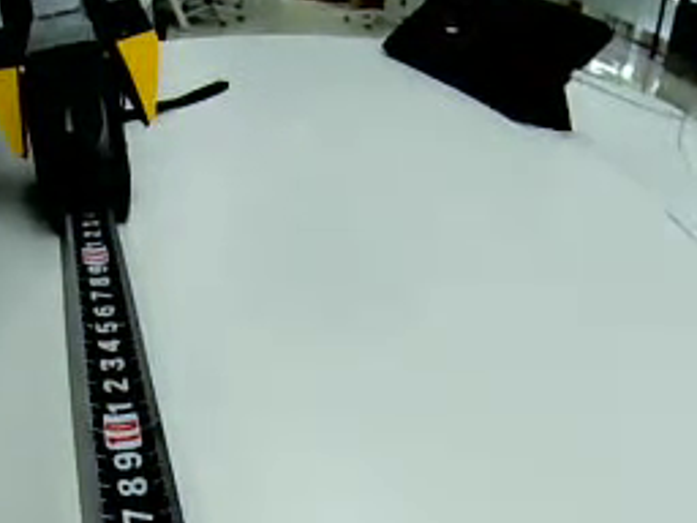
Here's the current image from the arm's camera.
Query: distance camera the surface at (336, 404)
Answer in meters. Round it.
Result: 0.18 m.
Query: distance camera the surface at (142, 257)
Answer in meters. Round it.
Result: 0.24 m.
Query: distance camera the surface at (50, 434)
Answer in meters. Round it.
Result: 0.15 m.
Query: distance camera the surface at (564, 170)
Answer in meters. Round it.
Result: 0.39 m.
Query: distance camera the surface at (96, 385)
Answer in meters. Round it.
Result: 0.16 m.
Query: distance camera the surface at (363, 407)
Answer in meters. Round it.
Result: 0.18 m.
